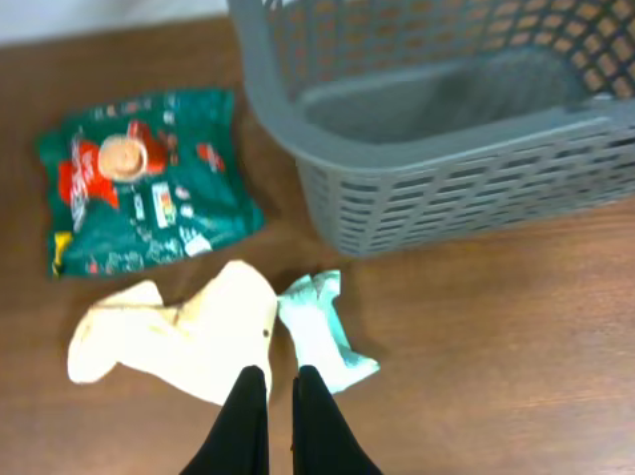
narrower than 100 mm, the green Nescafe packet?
No

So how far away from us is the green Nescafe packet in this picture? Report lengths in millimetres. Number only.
437

